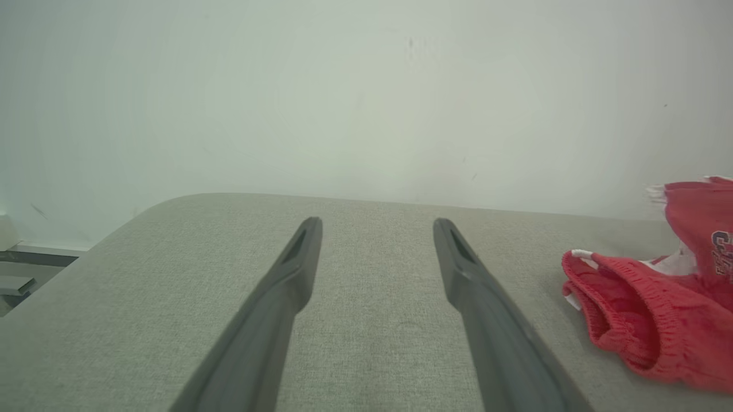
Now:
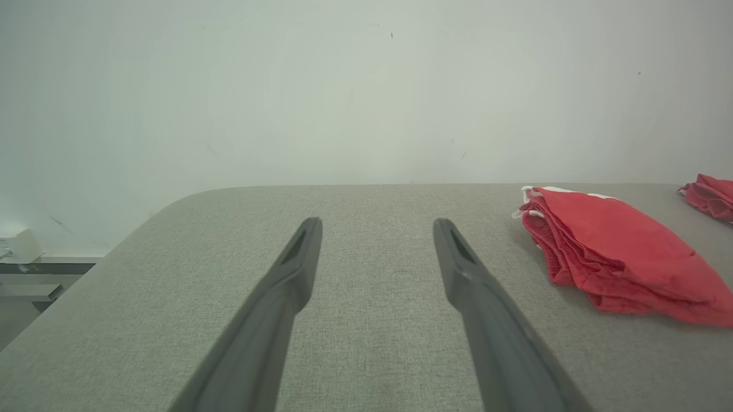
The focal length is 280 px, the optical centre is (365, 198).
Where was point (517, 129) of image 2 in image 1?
[529, 143]
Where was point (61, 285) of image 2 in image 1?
[33, 279]
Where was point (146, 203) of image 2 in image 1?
[131, 196]
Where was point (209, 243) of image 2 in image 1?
[186, 256]
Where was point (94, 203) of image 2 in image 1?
[77, 193]
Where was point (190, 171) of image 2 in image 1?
[179, 165]
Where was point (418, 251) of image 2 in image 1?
[425, 282]
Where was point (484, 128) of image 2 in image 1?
[496, 139]
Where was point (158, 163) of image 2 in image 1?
[145, 155]
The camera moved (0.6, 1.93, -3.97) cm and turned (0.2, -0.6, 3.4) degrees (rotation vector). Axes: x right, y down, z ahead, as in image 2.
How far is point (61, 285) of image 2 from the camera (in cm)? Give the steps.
In image 1: (33, 279)
Lens distortion: too large to triangulate
Depth: about 68.6 cm
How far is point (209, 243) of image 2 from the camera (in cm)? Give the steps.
In image 1: (186, 256)
Lens distortion: small
Without the rotation = (186, 256) rotated by (-0.2, 0.6, -3.4) degrees = (194, 267)
Disparity in y = 267 - 243 = 24 px
Pixels from centre = 267 - 198 = 69 px
Depth = (focal length * move down - pixels from centre * move ahead) / disparity = (280 * 1.93 - 69 * (-3.97)) / 24 = (540.4 - (-273.93)) / 24 = 814.33 / 24 = 33.9 cm
